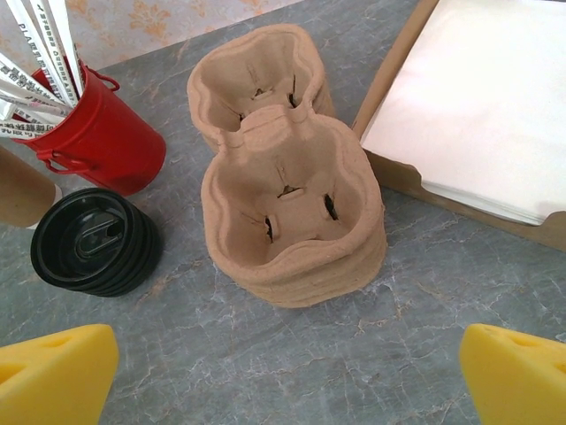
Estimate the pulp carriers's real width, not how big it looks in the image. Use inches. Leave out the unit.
4.1
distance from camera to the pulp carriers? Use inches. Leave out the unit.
9.7
